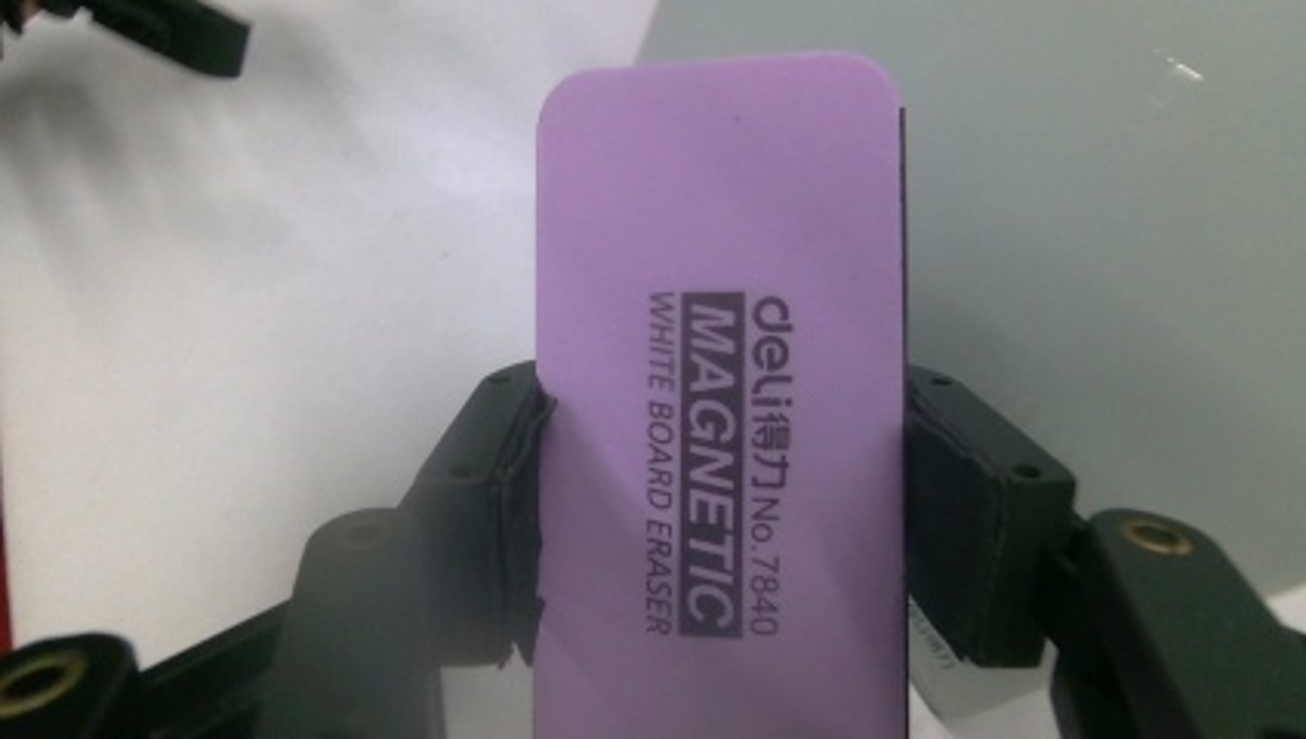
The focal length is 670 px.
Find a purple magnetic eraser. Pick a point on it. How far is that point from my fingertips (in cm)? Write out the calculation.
Where the fingertips would meet: pixel (705, 408), depth ≈ 11.2 cm
Purple magnetic eraser: pixel (722, 632), depth ≈ 8.3 cm
Forward = object depth - fingertip depth = 8.3 - 11.2 = -2.9 cm
Right of the fingertips ≈ 0.0 cm
Down from the fingertips ≈ 2.6 cm
Total distance = √(forward² + right² + down²) = √((-2.9)² + 0.0² + 2.6²) = 3.9 cm
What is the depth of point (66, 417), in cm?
20.9
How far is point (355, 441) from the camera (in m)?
0.21
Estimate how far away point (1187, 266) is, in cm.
11.7
